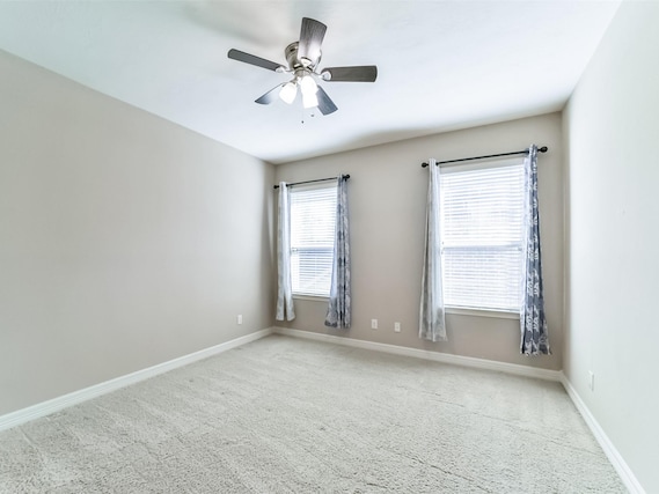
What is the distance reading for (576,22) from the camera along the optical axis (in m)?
1.91

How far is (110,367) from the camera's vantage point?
2611 mm

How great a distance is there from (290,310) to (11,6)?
3.82 metres

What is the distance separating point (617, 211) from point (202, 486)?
2818 mm

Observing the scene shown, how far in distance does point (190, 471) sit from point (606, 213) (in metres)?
3.00

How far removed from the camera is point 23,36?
1.88 metres

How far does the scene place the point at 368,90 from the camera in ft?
8.59

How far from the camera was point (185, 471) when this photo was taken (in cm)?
166

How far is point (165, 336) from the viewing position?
10.1 ft

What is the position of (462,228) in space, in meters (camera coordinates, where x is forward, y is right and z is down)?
(3.45, 1.48, -0.20)

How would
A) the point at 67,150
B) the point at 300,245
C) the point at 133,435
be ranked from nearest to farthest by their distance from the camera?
the point at 133,435 → the point at 67,150 → the point at 300,245

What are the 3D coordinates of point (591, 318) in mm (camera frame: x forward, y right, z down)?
(2302, 1908, 528)

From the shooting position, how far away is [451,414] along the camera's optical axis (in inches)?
93.1

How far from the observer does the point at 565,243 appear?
2.97 m

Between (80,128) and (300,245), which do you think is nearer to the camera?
(80,128)

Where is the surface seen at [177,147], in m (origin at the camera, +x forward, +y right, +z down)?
(3.22, -1.67, -1.09)

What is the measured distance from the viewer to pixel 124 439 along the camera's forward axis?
1927mm

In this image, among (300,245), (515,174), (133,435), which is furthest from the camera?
(300,245)

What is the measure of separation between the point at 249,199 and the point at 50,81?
7.66 feet

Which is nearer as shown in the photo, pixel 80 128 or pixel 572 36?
pixel 572 36

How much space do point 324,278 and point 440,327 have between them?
5.40 ft

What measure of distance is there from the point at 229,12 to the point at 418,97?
173 centimetres

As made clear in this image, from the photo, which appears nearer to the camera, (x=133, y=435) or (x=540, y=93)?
(x=133, y=435)
